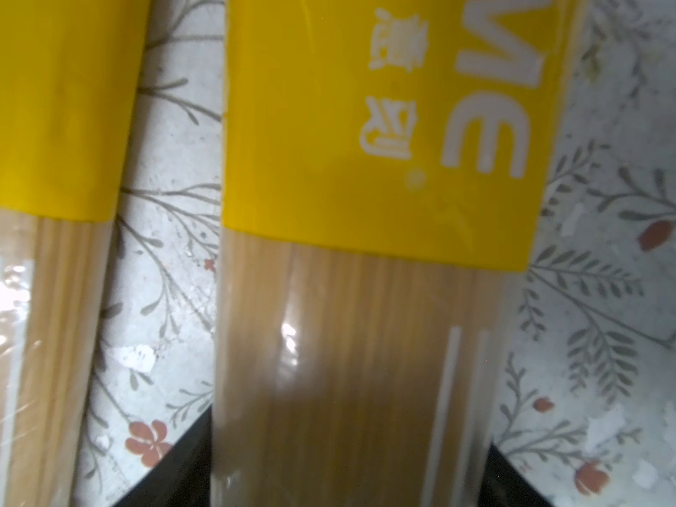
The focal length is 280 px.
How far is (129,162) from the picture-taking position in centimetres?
8.4

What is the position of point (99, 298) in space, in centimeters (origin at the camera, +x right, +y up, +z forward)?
(-7.2, -1.3, 8.6)

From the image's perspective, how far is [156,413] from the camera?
9.8 cm

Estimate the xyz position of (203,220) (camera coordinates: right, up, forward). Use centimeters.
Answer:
(-4.2, 1.0, 8.7)

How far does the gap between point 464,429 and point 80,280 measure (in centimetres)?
10.8

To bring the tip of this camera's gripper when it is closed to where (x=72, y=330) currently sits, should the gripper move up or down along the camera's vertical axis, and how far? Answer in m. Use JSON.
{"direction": "up", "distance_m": 0.028}

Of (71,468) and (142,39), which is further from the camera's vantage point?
(71,468)

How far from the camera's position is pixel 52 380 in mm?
80

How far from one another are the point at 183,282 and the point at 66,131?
0.151 ft

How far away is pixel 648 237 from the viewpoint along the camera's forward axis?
87 millimetres

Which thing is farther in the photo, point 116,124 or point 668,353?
point 668,353

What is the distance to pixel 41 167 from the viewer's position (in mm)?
65

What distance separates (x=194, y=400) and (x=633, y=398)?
0.15 meters

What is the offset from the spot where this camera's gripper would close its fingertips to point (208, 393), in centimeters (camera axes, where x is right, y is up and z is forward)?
(-4.2, 0.4, 0.1)

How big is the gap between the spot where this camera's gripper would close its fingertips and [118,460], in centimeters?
7.9

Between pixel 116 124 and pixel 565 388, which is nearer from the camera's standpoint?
pixel 116 124

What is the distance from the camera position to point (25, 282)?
70 millimetres

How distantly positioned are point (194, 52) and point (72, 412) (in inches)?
4.29

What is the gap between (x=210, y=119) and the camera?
82 millimetres

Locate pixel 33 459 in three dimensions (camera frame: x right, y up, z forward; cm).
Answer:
(-8.8, -5.6, 8.2)

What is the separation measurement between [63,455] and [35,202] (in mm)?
76

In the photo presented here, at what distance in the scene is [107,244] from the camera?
82 mm

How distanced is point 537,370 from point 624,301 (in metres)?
0.03

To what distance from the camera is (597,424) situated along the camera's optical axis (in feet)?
0.32

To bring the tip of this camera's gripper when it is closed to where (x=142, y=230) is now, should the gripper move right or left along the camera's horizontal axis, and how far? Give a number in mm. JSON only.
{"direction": "left", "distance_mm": 59}
